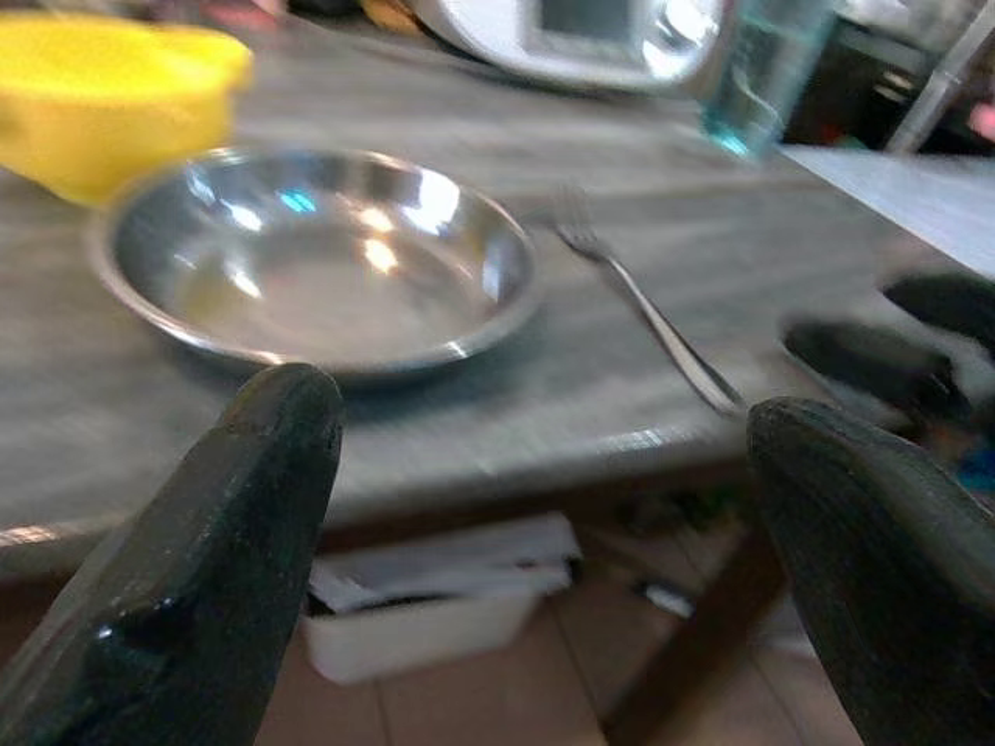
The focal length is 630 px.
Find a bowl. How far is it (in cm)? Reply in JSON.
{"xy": [319, 255], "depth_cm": 27.2}
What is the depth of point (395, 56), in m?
0.541
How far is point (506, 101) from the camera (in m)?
0.507
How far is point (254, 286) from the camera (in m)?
0.250
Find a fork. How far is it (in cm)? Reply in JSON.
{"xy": [645, 311], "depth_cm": 29.6}
